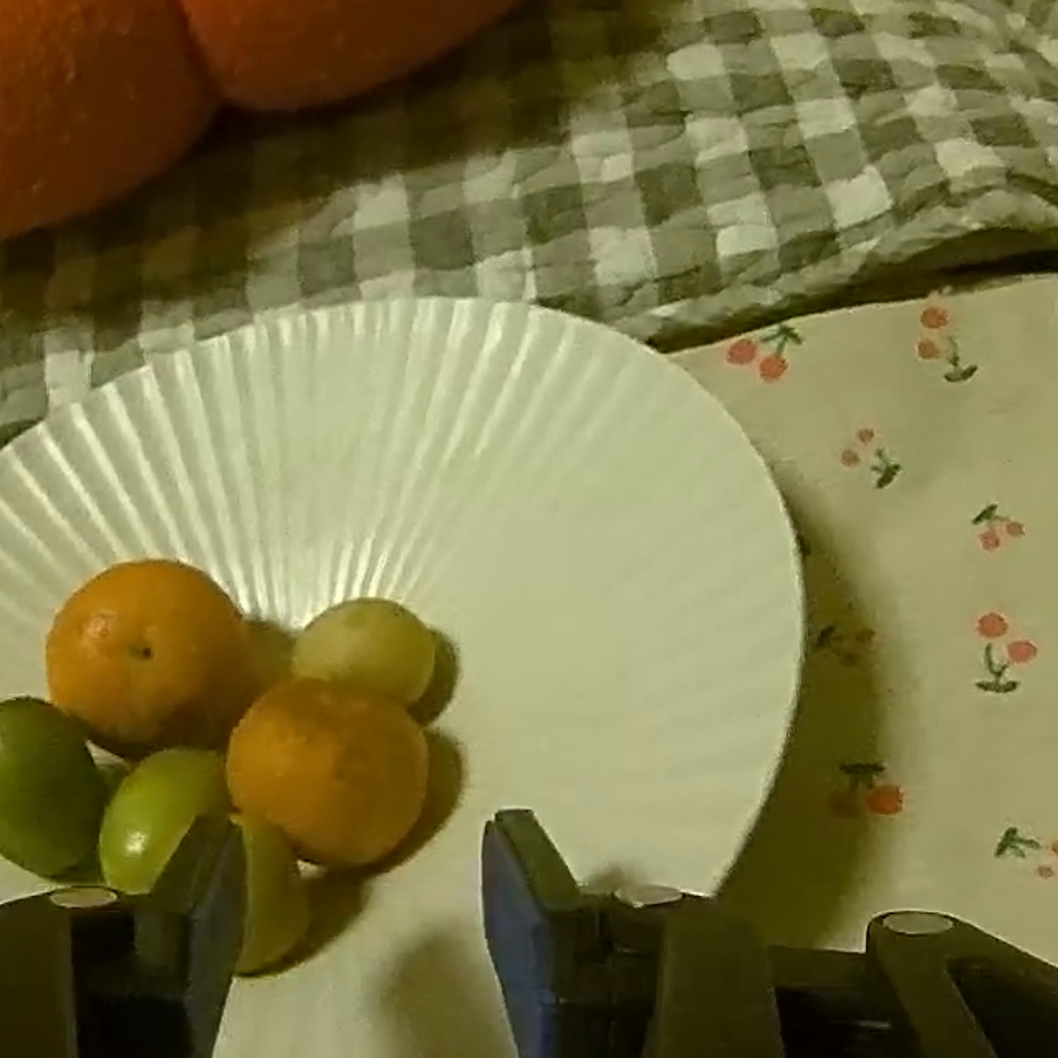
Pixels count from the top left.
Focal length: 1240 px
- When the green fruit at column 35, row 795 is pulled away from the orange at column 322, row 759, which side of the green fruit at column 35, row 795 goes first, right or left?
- left
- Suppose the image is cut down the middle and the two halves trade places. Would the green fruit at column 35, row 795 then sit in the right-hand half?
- yes
